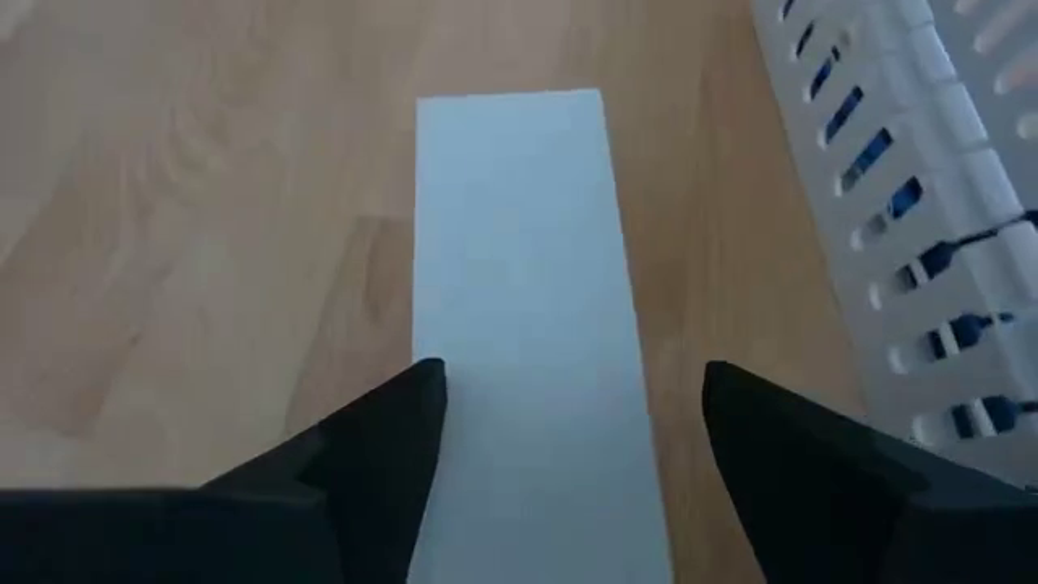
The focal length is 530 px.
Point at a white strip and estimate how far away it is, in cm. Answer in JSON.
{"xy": [545, 508], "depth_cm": 10.8}
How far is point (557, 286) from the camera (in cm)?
12.7
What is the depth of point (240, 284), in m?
0.131
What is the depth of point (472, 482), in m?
0.110
